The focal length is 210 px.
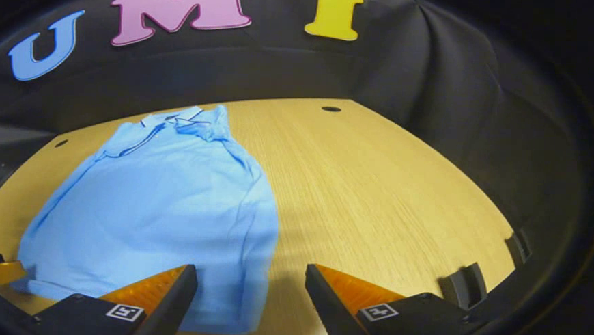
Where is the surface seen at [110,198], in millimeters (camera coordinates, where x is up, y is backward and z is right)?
(-41, -199, -260)

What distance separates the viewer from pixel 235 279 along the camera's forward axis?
5.75 inches

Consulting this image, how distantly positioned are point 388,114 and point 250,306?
34.06 inches

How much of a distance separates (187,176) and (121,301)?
231mm

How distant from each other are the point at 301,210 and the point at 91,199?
314 millimetres

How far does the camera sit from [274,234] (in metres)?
0.197

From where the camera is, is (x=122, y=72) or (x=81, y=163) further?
(x=122, y=72)

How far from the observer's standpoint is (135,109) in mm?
536

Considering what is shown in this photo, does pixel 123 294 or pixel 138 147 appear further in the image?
pixel 138 147

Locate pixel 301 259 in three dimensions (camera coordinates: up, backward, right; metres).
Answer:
(-0.095, -0.175, 0.008)

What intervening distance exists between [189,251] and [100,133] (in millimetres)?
606

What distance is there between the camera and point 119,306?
0.043 m

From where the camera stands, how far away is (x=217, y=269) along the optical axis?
5.95 inches

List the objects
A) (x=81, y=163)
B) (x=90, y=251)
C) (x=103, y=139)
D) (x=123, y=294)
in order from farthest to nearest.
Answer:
(x=103, y=139), (x=81, y=163), (x=90, y=251), (x=123, y=294)

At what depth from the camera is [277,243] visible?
0.618 feet

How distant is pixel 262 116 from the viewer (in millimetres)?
515

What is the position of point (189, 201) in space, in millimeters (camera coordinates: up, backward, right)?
(-44, -220, -127)

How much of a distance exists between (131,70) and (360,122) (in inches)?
27.88

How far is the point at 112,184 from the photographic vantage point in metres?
0.225

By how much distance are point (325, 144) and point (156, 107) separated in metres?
0.594

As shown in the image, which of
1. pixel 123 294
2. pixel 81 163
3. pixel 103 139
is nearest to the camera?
pixel 123 294

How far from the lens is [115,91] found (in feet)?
1.413
